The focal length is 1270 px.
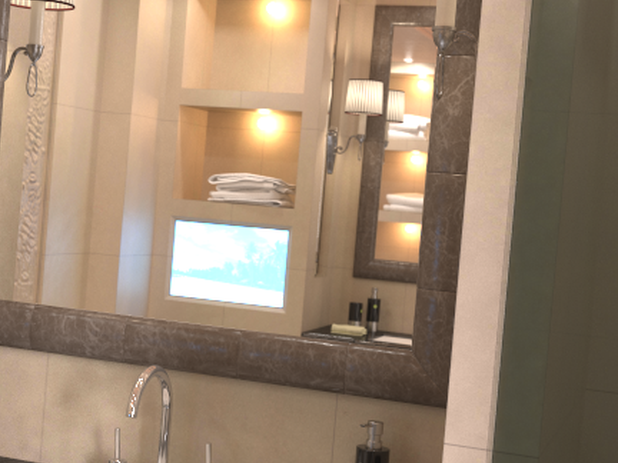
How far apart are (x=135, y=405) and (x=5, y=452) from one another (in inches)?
20.3

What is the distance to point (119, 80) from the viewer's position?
8.58ft

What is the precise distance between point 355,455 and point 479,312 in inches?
34.9

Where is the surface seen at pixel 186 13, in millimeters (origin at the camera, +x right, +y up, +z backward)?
(-249, 445, -2571)

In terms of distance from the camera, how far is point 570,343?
11.8 ft

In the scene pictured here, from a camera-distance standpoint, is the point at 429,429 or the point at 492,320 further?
the point at 429,429

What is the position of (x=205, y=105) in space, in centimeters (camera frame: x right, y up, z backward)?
(-21, 26, -256)

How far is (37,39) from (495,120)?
1.31m

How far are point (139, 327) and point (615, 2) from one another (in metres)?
2.08

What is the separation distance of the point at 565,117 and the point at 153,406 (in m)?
1.67

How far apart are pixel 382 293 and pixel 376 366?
139 mm

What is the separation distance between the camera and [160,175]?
8.49 feet

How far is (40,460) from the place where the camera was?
8.83ft

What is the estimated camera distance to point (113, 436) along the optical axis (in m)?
2.64

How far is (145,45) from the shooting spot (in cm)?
260

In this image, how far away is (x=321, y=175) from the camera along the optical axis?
2.49m

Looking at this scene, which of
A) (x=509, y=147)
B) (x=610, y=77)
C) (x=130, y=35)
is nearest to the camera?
(x=509, y=147)

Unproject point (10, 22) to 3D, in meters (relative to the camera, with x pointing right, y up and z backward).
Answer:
(-0.64, 0.45, -2.69)

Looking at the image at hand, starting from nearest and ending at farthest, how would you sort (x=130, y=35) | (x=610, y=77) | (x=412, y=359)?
(x=412, y=359) → (x=130, y=35) → (x=610, y=77)

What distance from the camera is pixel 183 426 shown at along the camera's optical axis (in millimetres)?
2598

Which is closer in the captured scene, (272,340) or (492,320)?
(492,320)

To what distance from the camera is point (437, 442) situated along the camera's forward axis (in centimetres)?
245

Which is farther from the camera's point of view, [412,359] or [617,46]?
[617,46]
